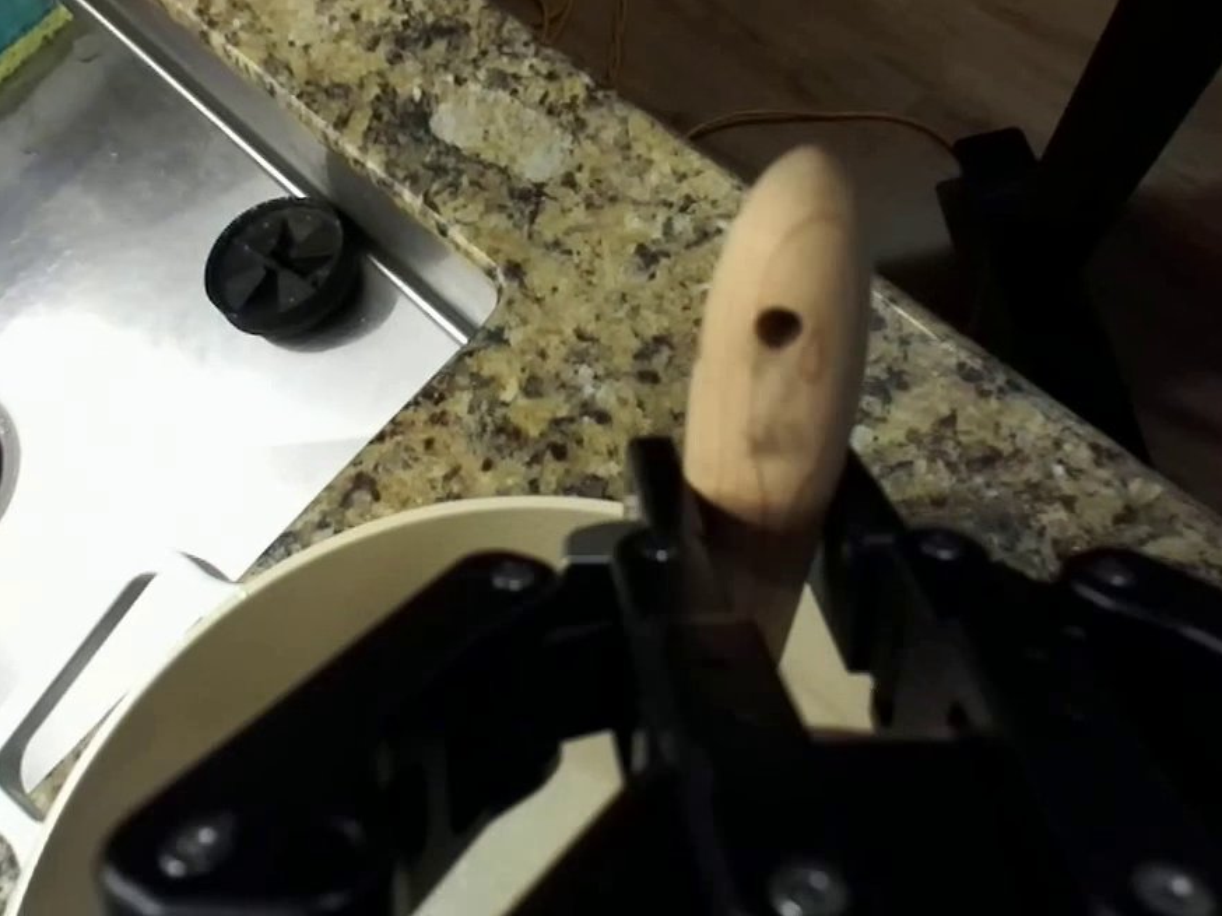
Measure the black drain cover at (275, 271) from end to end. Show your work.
Actual size ≈ 8.2 cm
Opposite edges: (212, 300), (348, 239)
Size in pixels = √((348 − 212)² + (300 − 239)²) = 149 px
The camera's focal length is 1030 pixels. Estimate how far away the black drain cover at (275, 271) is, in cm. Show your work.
Depth = focal length × actual size ÷ size in pixels = 1030 × 8.2 ÷ 149 = 56.7 cm
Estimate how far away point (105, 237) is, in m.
0.622
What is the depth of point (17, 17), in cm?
65.3
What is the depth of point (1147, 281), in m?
1.196
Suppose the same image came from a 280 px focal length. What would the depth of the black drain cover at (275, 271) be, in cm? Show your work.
Depth = focal length × actual size ÷ size in pixels = 280 × 8.2 ÷ 149 = 15.4 cm
